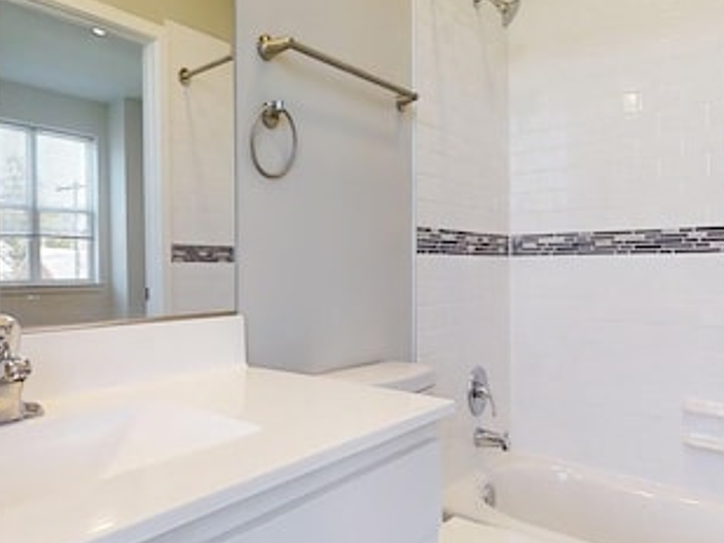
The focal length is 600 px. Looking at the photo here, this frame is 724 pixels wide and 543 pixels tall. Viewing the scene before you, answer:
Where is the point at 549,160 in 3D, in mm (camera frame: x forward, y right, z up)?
(2353, 689, 422)

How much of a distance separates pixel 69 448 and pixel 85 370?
18cm

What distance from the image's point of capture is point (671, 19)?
2.11 meters

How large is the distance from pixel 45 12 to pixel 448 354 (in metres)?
1.53

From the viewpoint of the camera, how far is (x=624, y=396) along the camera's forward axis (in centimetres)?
221

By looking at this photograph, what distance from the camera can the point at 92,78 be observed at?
1051 mm

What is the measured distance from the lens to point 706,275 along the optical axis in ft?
6.79

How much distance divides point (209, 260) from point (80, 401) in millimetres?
411

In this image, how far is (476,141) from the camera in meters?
2.22

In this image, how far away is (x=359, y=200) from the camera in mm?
1665

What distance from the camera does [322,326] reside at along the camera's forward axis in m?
1.54

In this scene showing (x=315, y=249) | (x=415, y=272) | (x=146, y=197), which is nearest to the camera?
(x=146, y=197)

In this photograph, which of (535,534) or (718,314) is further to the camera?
(718,314)

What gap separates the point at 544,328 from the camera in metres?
2.36

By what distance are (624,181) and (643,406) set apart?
0.78 m

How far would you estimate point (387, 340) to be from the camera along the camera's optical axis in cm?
176

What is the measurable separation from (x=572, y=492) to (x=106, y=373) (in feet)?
5.75

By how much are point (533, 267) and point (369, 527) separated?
174 centimetres

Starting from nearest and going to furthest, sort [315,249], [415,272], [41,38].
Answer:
[41,38] < [315,249] < [415,272]

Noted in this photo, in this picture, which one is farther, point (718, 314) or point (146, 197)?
point (718, 314)

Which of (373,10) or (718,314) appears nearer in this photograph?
(373,10)

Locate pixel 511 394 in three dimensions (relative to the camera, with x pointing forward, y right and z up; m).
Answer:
(2.41, 0.56, -0.47)

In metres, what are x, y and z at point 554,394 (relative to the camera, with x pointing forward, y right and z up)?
(2.34, 0.70, -0.46)
